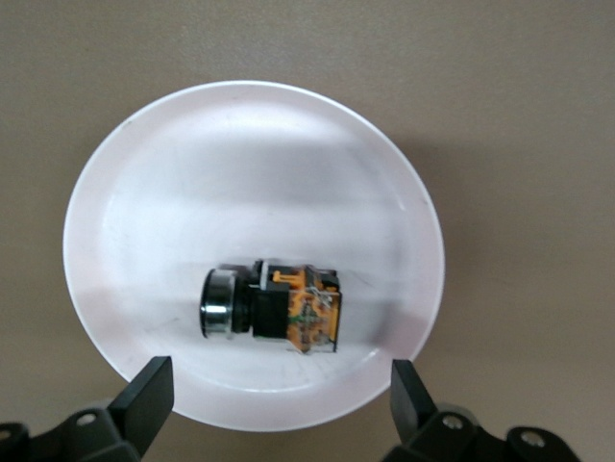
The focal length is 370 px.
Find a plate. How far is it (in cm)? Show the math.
Pixel: (227, 172)
Edge pixels: (95, 152), (414, 357)
Span in the image = sqrt((414 - 95)^2 + (357 - 152)^2) = 379 px
Physical span ≈ 18.1 cm
Distance from the camera = focal length * physical span / span in the image = 370 * 18.1 / 379 = 17.7 cm
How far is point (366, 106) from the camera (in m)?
0.174
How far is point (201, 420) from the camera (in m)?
0.209
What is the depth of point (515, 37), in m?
0.164
